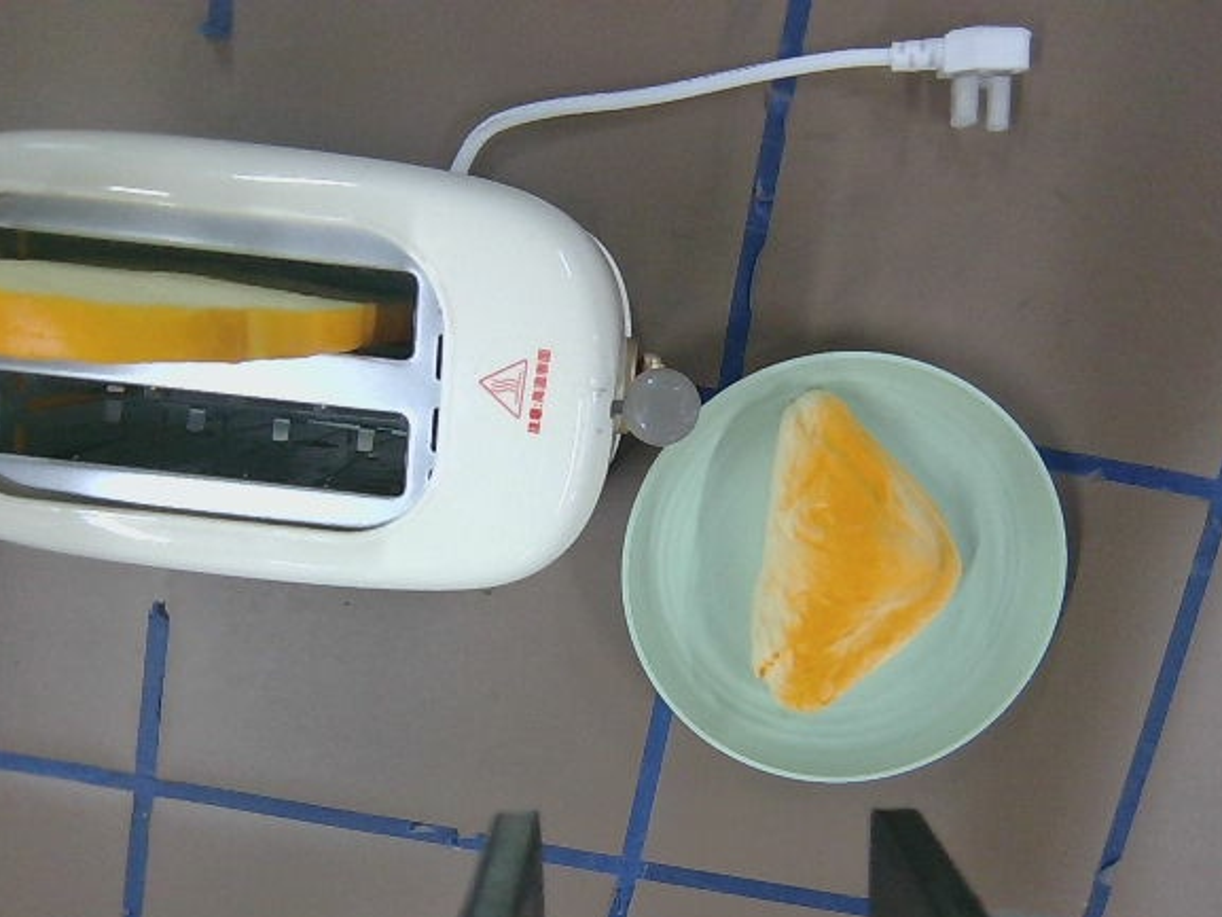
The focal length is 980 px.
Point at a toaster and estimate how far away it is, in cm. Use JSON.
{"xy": [437, 456], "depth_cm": 29.4}
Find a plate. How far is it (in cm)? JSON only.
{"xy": [695, 530], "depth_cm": 45.2}
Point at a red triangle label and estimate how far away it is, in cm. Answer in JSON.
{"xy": [507, 382], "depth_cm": 28.8}
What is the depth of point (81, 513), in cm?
29.7
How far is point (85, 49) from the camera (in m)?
0.419
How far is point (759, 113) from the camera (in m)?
0.422
